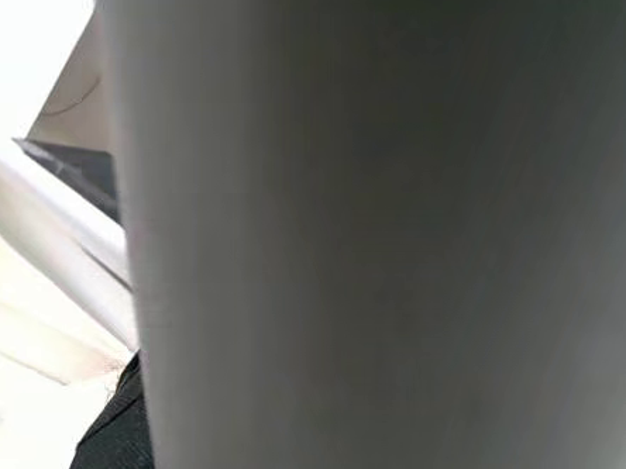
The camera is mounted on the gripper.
**Question:** How far do you reckon the leg at <403, 275> is from the spot at pixel <518, 35>?
**Answer:** approximately 0.8 inches

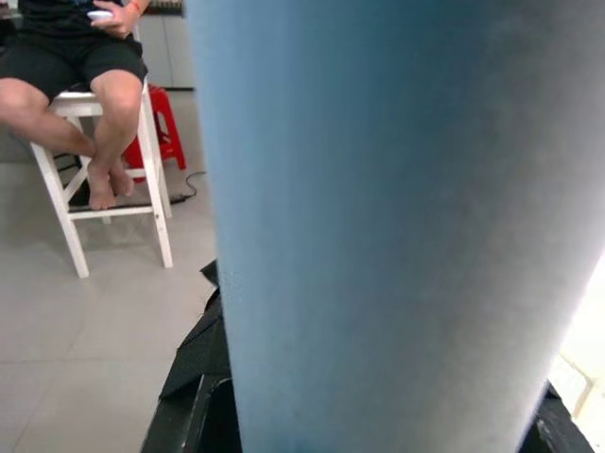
**Question:** How far do you reckon the leg at <378, 237> is from the spot at pixel <302, 395>?
**Answer:** approximately 1.1 inches

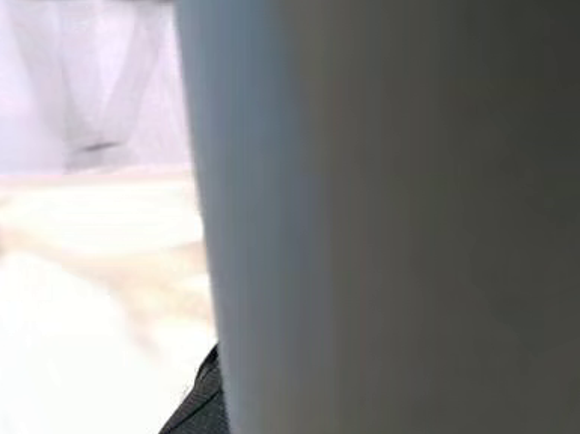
**Question:** How far do you reckon the spot at pixel <511, 394> is from the leg at <473, 264>?
**Answer:** approximately 0.5 inches

